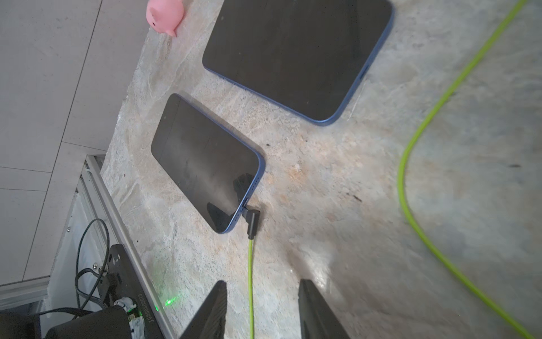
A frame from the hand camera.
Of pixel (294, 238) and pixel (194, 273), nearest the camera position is pixel (294, 238).
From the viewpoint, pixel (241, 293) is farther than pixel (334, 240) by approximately 3.2 cm.
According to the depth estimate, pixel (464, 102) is 8.9 cm from the camera.
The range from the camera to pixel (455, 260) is 8.5 cm.
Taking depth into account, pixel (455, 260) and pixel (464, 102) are 6.9 cm apart.
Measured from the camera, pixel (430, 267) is 9.0 cm away.
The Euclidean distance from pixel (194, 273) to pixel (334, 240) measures 13.4 cm.
